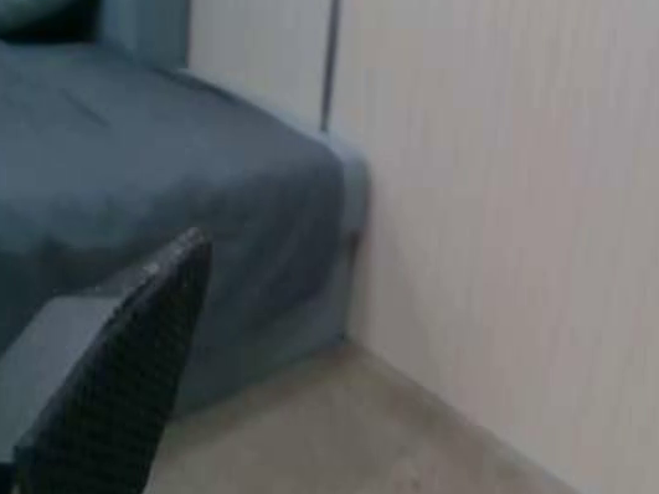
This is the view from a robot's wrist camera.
- the spot at 416,170 distance from viewpoint: 105.4 cm
- the spot at 317,125 farther than the spot at 189,471 by: 30.9 cm
- distance between the spot at 449,199 and the spot at 345,82: 27.4 cm
- proximity winner the spot at 449,199 vs the spot at 233,34: The spot at 449,199
- sensor-to-spot at 348,200 distance: 111.8 cm
